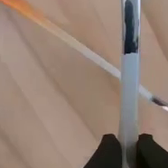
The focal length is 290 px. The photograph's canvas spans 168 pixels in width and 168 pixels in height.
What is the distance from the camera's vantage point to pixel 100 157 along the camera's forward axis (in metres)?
0.084

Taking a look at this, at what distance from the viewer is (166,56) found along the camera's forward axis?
0.475 feet

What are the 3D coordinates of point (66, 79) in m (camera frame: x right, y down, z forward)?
(-0.008, -0.002, 0.148)

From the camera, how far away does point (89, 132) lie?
5.99 inches

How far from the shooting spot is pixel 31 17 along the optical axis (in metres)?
0.143

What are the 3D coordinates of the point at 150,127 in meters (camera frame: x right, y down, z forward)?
(0.035, 0.023, 0.150)

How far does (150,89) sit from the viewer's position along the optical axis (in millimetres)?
147

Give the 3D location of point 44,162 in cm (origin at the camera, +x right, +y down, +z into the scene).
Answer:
(-2.1, 4.2, 15.5)

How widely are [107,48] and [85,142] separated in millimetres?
50

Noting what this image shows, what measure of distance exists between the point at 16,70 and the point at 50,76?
0.65 inches

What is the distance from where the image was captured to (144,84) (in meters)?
0.147

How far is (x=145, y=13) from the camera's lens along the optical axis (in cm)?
14.2

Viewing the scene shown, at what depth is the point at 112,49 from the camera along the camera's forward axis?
0.144 meters

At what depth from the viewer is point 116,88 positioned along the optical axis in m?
0.148

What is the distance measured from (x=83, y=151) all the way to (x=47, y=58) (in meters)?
0.052
